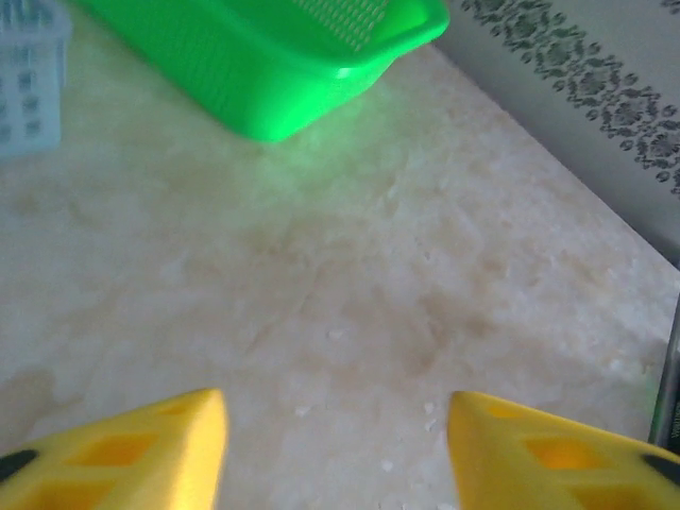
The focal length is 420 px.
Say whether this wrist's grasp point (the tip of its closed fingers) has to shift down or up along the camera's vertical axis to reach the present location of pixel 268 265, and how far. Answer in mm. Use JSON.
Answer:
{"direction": "up", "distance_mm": 30}

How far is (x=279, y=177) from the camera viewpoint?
12.28 inches

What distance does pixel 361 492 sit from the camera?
21.1 cm

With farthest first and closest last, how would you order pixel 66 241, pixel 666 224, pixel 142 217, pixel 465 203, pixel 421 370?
pixel 666 224 > pixel 465 203 > pixel 421 370 > pixel 142 217 > pixel 66 241

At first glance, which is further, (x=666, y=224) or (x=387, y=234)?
(x=666, y=224)

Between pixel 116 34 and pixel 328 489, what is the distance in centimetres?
35.5

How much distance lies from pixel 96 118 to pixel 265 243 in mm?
139

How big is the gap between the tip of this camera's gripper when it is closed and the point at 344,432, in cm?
14.4

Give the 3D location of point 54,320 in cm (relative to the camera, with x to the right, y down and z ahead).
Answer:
(-13.3, 3.0, 19.8)

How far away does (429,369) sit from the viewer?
0.889 feet

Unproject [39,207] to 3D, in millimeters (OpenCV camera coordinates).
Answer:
(-159, -28, 225)

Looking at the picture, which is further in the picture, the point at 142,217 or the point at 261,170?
the point at 261,170

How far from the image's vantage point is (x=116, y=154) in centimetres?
26.4

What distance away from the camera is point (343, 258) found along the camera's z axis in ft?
0.962

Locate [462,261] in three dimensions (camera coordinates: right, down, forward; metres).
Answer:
(0.107, 0.003, 0.345)

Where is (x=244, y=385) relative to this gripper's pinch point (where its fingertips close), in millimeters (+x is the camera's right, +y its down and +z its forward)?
(-47, 32, 124)

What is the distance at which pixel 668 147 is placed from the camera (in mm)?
520

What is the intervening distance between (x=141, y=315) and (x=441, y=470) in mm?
185

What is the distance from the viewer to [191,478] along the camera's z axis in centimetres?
7.6

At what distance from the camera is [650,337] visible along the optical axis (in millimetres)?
397

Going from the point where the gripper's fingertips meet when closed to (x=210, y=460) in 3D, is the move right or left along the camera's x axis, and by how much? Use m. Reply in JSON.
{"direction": "left", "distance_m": 0.026}

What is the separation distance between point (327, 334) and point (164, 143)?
0.558 feet

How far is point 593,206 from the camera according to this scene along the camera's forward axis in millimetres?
504

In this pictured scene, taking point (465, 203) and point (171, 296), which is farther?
point (465, 203)

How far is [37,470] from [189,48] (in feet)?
0.915

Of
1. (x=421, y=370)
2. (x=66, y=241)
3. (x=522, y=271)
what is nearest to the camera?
(x=66, y=241)

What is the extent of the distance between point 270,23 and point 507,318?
0.360m
